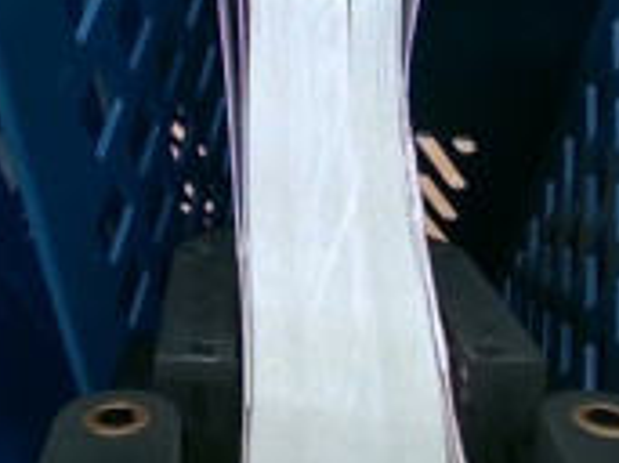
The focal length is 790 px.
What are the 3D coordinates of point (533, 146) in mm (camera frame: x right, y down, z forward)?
(60, -23, 218)

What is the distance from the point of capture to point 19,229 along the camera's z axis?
145mm

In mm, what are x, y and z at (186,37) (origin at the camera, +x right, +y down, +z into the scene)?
(-24, -38, 152)

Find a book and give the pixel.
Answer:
(342, 258)

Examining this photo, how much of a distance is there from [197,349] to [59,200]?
0.039m

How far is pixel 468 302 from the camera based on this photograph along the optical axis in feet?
0.296

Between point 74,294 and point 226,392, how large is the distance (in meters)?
0.046

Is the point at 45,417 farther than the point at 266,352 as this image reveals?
Yes

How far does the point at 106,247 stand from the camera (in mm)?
127

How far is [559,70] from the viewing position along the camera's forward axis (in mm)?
193

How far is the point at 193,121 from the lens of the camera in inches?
6.44

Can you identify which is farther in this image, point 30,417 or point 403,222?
point 30,417

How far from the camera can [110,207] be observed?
0.415ft

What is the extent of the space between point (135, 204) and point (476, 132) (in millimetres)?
115

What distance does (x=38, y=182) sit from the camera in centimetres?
9.9

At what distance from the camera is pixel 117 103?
0.405 ft

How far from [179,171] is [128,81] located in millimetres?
35

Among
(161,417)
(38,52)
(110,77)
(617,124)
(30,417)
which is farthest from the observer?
(30,417)
